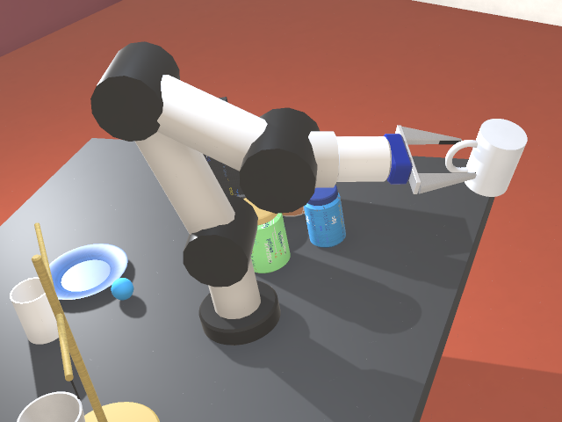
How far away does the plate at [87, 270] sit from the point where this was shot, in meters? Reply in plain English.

1.65 m from the camera.

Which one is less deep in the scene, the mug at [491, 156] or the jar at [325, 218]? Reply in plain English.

The mug sits closer.

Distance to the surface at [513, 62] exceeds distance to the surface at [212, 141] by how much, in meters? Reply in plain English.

Close to 2.30 m.

